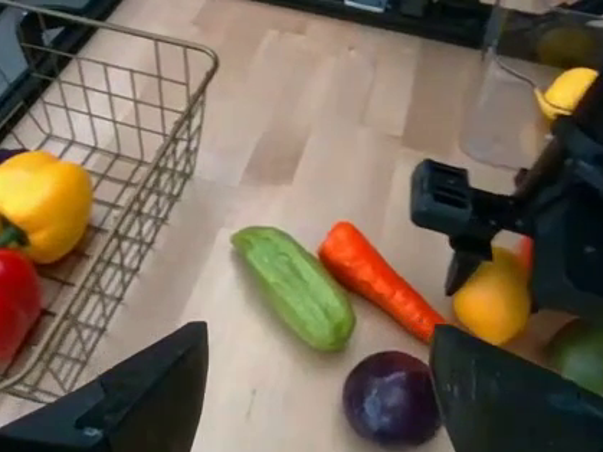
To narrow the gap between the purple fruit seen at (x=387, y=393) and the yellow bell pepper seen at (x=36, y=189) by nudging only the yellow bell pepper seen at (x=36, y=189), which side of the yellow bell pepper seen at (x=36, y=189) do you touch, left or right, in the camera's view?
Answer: Left
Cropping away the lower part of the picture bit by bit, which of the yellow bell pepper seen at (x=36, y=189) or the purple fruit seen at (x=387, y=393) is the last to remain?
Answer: The yellow bell pepper
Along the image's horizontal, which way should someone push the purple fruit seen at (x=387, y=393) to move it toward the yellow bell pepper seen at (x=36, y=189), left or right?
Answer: Left
